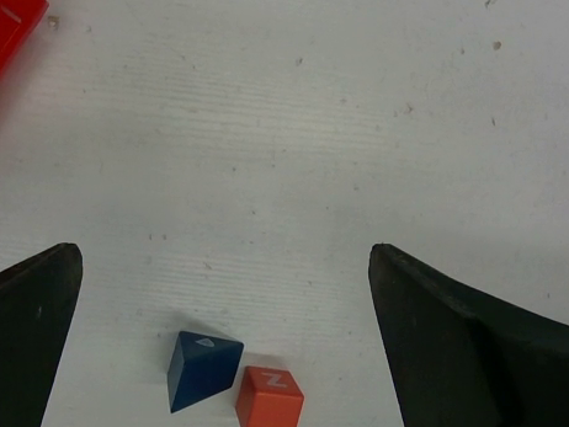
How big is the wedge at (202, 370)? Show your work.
Physical size ~ 3.7 cm
Opposite edges: (196, 402), (210, 336)
Apparent size = sqrt((210 - 196)**2 + (402 - 336)**2) = 67 px
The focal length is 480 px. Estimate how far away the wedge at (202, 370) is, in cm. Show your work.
Distance from the camera = focal length * physical size / apparent size = 480 * 3.7 / 67 = 26.5 cm
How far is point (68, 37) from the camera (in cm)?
24.8
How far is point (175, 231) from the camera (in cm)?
27.3
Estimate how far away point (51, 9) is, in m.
0.24
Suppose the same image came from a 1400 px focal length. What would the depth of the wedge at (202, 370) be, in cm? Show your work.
Distance from the camera = focal length * physical size / apparent size = 1400 * 3.7 / 67 = 77.3 cm
